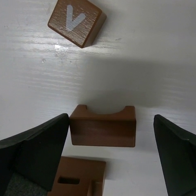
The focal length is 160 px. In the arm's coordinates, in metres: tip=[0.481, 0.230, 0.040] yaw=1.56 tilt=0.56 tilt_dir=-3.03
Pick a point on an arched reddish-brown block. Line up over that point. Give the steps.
Arched reddish-brown block: pixel (102, 126)
Where the gripper would land: (110, 117)
Error right in the picture ≈ -0.005 m
Error up in the picture ≈ -0.003 m
Picture right, in the arm's axes = (cos(yaw), sin(yaw)) = (cos(1.56), sin(1.56)) = (0.011, 1.000)
Picture up, in the arm's axes = (-sin(yaw), cos(yaw)) = (-1.000, 0.011)
Move = error right × picture right + error up × picture up = -0.005 × (0.011, 1.000) + (-0.003) × (-1.000, 0.011) = (0.003, -0.005) m
Goal = tip + move = (0.481, 0.230) + (0.003, -0.005) = (0.484, 0.225) m
Length of the move = √(0.003² + (-0.005)²) = 0.006 m
Lined up to begin with (within 0.02 m)? 0.006 < 0.02, so yes
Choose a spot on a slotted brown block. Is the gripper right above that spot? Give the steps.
Slotted brown block: pixel (78, 177)
Where the gripper would land: (110, 117)
Error right in the picture ≈ -0.033 m
Error up in the picture ≈ -0.067 m
Picture right, in the arm's axes = (cos(yaw), sin(yaw)) = (cos(1.56), sin(1.56)) = (0.011, 1.000)
Picture up, in the arm's axes = (-sin(yaw), cos(yaw)) = (-1.000, 0.011)
Move = error right × picture right + error up × picture up = -0.033 × (0.011, 1.000) + (-0.067) × (-1.000, 0.011) = (0.067, -0.034) m
Goal = tip + move = (0.481, 0.230) + (0.067, -0.034) = (0.548, 0.196) m
Length of the move = √(0.067² + (-0.034)²) = 0.075 m
Lined up (within 0.02 m)? 0.075 ≥ 0.02, so no
